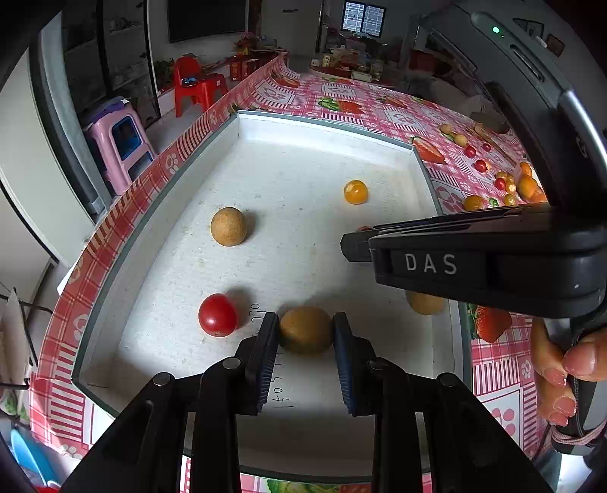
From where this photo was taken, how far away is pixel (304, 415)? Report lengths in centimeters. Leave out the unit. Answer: 10.3
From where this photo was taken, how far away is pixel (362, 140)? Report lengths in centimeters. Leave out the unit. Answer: 23.3
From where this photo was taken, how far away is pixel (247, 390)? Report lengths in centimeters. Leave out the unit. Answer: 7.0
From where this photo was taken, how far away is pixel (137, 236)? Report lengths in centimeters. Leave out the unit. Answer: 11.8
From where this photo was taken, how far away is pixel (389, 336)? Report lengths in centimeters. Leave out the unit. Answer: 13.4
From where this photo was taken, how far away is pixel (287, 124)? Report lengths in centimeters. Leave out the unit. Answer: 23.0
